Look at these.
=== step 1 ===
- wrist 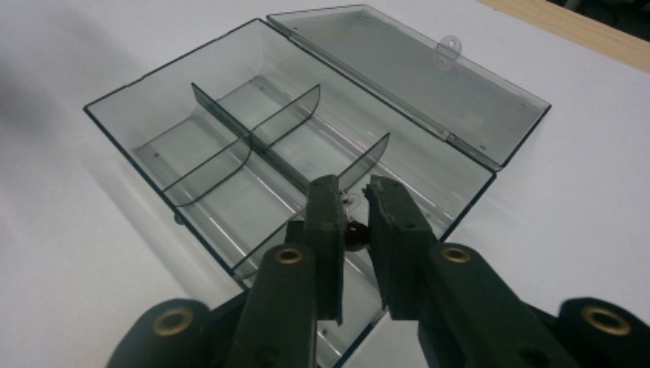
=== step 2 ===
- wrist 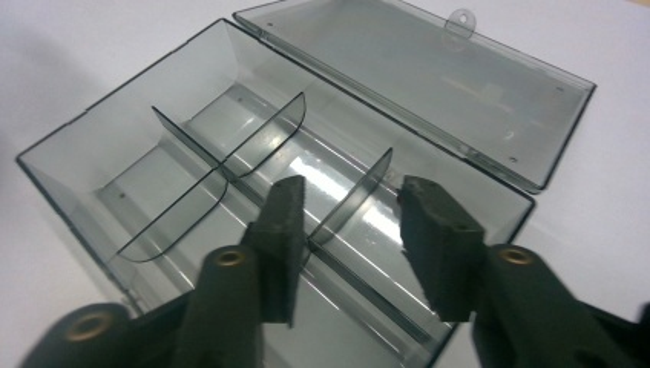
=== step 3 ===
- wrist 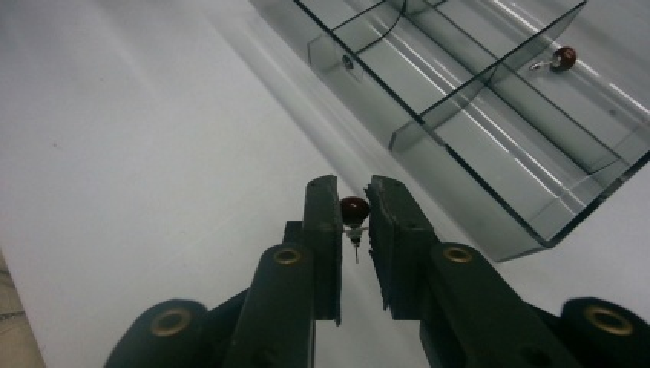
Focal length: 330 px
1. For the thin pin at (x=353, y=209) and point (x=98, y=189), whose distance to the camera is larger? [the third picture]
Point (x=98, y=189)
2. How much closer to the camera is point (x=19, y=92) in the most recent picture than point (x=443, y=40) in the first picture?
11.3 cm
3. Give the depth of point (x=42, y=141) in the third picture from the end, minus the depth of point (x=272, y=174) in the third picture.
6.4 cm
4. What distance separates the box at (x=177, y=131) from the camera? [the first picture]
22.8 cm
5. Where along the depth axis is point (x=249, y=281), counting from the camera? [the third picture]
13.7 cm
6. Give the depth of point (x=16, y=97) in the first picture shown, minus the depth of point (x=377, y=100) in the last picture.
7.2 cm
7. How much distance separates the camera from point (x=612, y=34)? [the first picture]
34.1 cm
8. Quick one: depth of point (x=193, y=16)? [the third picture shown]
19.5 cm
